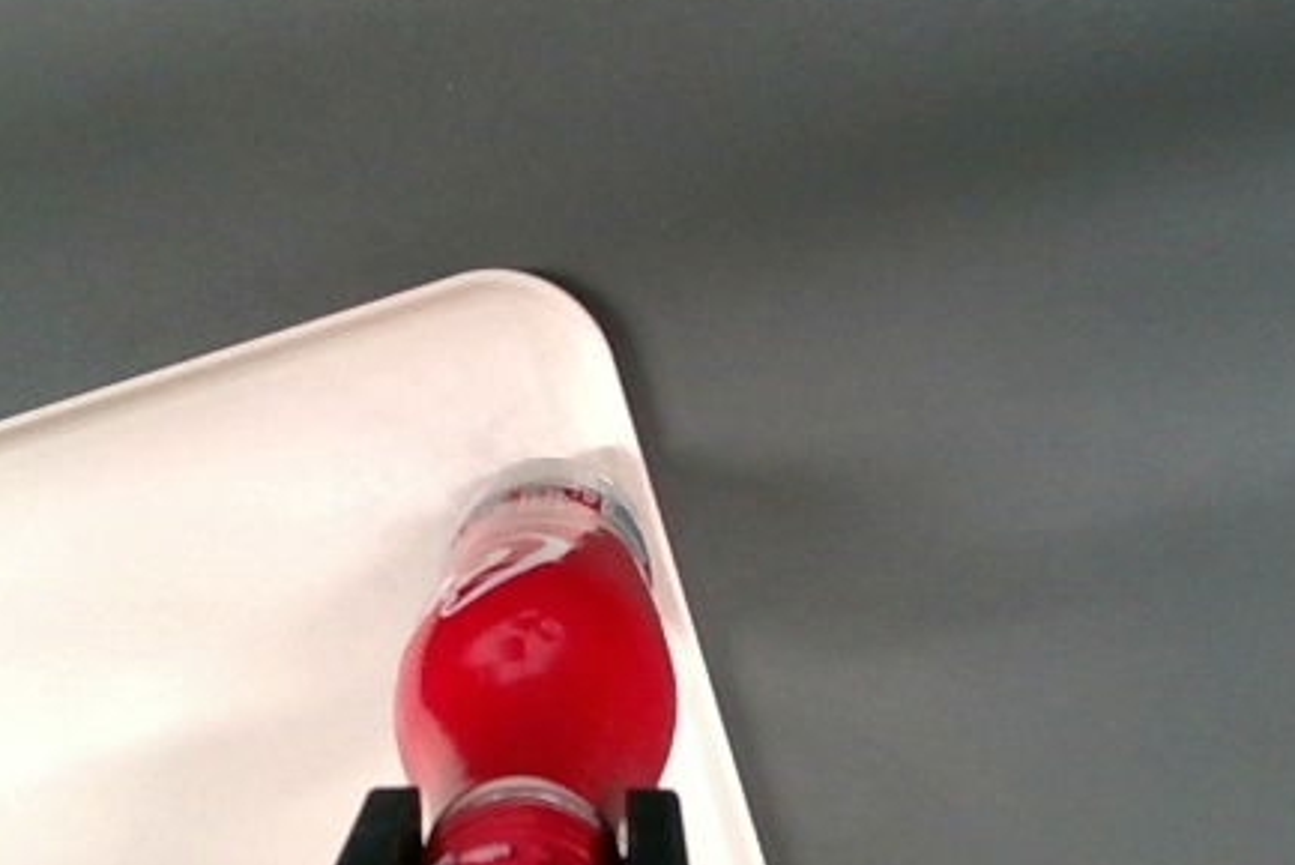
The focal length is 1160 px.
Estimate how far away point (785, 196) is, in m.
0.324
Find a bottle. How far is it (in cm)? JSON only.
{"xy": [536, 710], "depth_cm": 17.1}
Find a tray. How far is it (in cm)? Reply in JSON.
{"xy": [10, 689], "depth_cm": 35.2}
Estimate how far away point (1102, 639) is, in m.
0.337
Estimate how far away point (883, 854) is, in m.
0.349
